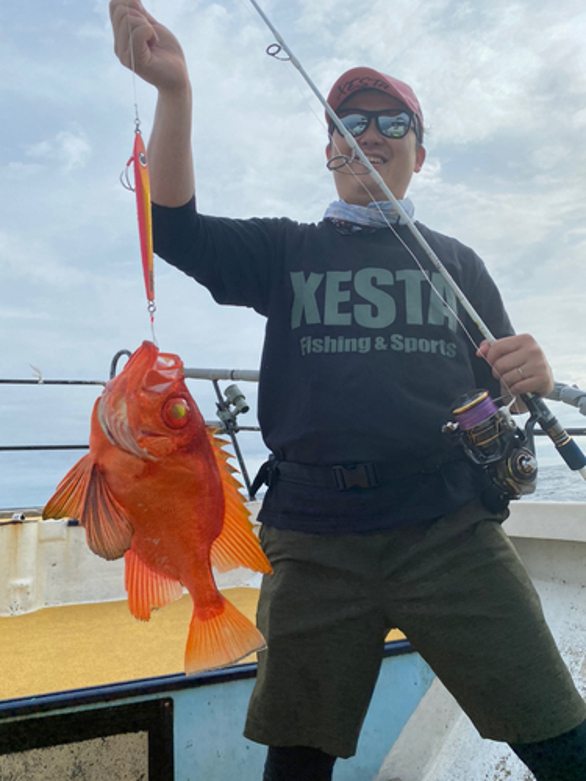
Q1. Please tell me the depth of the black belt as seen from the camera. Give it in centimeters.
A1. ~112.9 centimetres

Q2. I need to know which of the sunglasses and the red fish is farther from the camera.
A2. the sunglasses

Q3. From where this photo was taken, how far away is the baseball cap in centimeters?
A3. ~137.5 centimetres

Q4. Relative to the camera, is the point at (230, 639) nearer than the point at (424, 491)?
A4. yes

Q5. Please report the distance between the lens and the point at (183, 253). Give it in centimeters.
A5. ~117.5 centimetres

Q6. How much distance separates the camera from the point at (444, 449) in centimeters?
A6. ~117.5 centimetres

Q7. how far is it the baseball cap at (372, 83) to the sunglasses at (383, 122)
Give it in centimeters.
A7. ~8.4 centimetres

